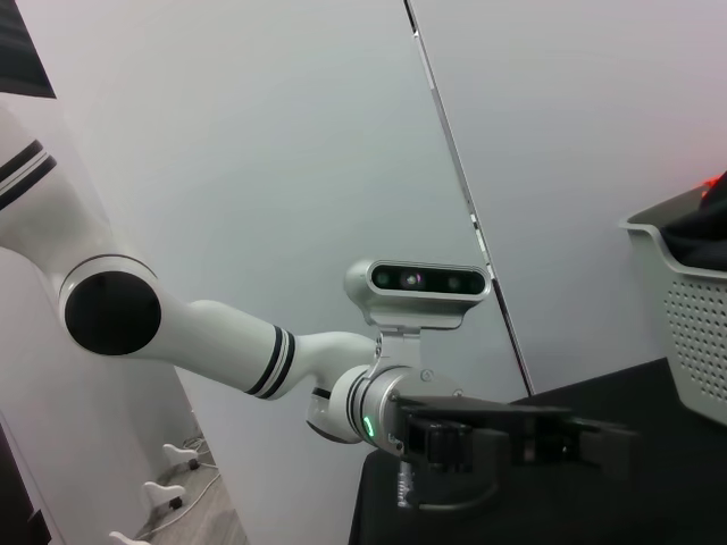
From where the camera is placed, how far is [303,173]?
76.8cm

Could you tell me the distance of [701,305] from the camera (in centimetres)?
56.1

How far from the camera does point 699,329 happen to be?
57.5 centimetres

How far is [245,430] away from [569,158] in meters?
0.502

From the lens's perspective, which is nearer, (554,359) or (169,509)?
(554,359)

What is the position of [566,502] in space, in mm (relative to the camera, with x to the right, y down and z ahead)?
(164, 191, 581)

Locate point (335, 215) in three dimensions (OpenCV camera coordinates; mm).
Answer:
(-40, -68, 777)

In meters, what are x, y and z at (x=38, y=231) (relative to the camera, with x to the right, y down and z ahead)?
(-0.210, -0.028, 0.439)

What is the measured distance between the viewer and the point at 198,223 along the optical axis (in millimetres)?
782

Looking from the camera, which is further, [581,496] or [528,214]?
[528,214]

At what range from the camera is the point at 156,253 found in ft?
2.596

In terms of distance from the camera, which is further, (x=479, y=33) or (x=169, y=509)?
(x=169, y=509)

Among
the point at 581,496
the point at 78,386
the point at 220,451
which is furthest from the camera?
the point at 78,386

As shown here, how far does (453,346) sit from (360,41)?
1.170 feet

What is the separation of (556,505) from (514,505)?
3.7 cm

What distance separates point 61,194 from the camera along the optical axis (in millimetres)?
447

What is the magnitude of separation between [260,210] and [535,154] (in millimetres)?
311

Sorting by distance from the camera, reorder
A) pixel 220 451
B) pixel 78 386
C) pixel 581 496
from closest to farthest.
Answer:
pixel 581 496, pixel 220 451, pixel 78 386

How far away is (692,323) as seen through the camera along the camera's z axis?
1.902ft

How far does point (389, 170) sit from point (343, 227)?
8.2cm

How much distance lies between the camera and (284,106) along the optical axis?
0.753 meters

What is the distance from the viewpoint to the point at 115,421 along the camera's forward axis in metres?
2.069

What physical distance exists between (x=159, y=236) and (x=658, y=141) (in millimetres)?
562
